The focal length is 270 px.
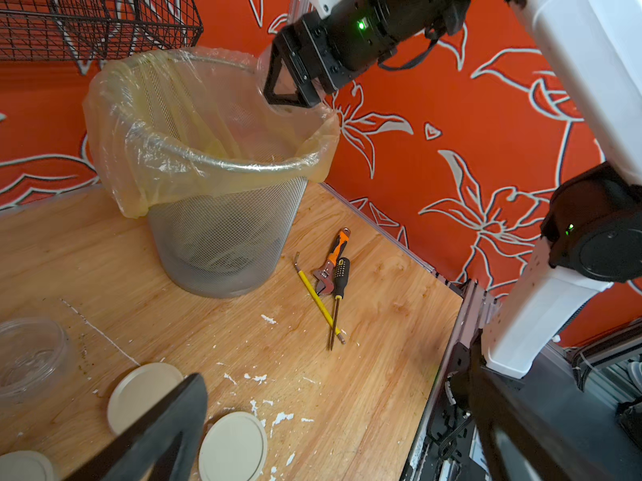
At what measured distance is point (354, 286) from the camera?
587 millimetres

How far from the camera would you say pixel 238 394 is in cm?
40.1

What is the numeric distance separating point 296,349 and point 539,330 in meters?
0.360

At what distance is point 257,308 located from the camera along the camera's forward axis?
49.3 cm

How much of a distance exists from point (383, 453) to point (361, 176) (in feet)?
2.030

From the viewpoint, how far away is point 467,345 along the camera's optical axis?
574 mm

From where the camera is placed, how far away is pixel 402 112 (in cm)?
64.6

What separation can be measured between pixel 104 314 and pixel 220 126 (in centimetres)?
32.3

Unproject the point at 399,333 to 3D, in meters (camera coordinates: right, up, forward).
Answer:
(0.161, -0.176, 0.545)

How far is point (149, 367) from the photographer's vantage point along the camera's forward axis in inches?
14.83

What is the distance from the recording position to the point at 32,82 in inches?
16.67

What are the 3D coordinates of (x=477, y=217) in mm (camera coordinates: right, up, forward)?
(388, 55, 644)

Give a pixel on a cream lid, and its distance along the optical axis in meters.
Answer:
[134,391], 0.359 meters

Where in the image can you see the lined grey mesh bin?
[214, 164]

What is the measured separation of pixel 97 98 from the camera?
28.1 centimetres

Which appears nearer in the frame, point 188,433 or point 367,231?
point 188,433

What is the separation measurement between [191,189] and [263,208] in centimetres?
9.6

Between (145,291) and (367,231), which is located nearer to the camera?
(145,291)

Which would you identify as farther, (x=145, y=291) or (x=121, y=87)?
(x=145, y=291)
